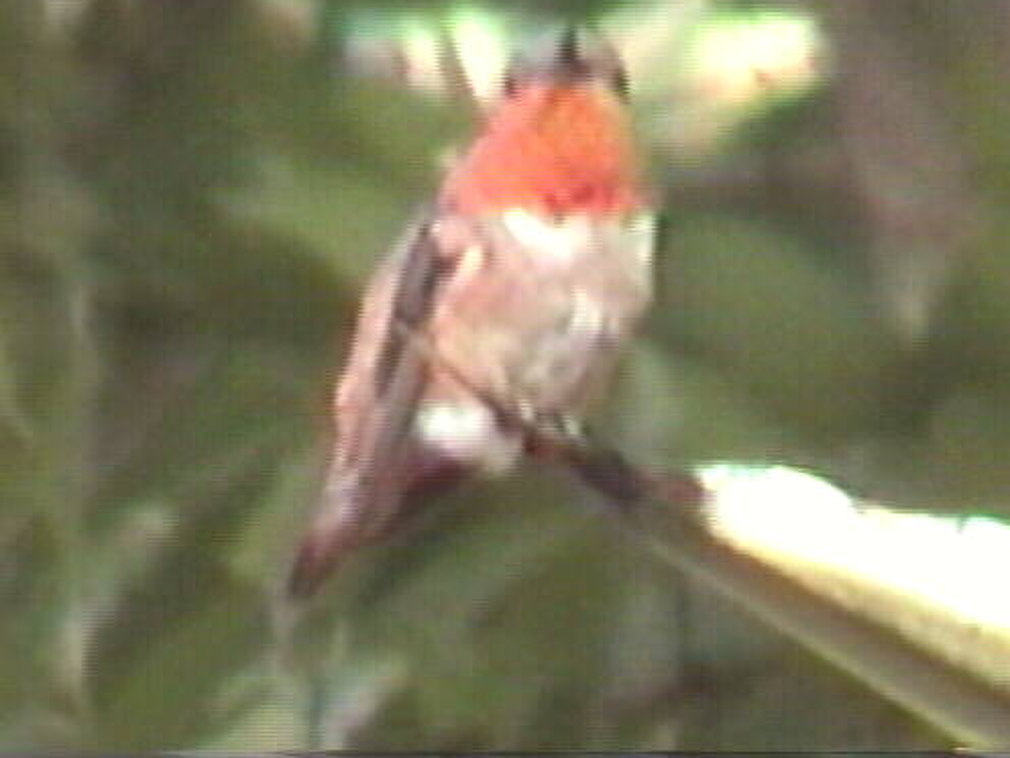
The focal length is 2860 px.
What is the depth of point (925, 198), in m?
0.348
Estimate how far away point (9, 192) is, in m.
0.347
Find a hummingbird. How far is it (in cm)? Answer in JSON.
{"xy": [491, 304], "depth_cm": 34.2}
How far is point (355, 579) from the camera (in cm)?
34.4
